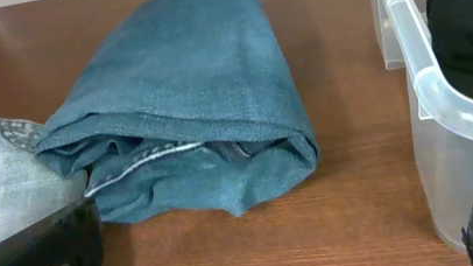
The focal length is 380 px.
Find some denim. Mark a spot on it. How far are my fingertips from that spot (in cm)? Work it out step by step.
Where the fingertips would meet: at (286, 217), depth ~ 9.5 cm
Denim: at (179, 120), depth ~ 24.8 cm
Ahead = object depth - fingertip depth = 24.8 - 9.5 = 15.3 cm
Right of the fingertips ~ -7.2 cm
Down from the fingertips ~ -0.9 cm
Straight-line distance = sqrt(ahead**2 + right**2 + down**2) = sqrt(15.3**2 + (-7.2)**2 + (-0.9)**2) = 16.9 cm
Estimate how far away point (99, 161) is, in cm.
27.0
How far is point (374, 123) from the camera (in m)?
0.302
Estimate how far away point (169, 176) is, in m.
0.269
